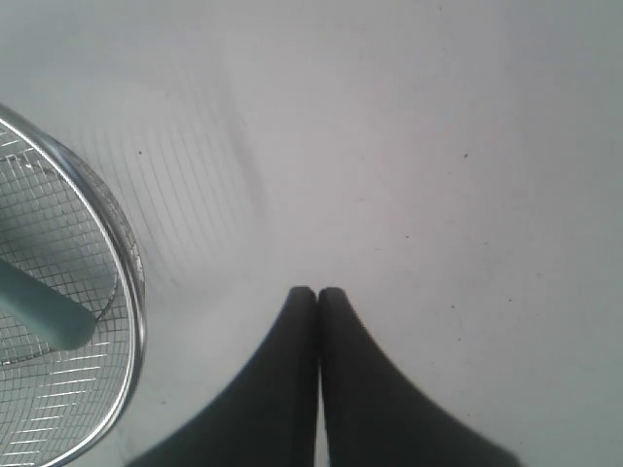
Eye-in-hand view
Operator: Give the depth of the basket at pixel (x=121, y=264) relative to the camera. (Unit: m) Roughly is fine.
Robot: 0.19 m.
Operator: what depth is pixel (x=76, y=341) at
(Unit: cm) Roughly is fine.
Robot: 25 cm.
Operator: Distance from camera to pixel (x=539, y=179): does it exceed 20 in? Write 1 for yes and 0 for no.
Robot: 0
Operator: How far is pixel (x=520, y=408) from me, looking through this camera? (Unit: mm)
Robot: 241 mm.
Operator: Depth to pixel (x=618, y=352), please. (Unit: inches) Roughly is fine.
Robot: 9 in.
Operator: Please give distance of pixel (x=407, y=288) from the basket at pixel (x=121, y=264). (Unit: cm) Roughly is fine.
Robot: 13 cm.
